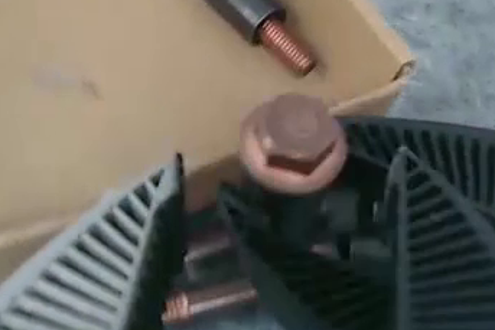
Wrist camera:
How far back from the lens is the copper hex-head bolt near (293, 141)?
A) 10 inches
B) 5 inches
Answer:
B
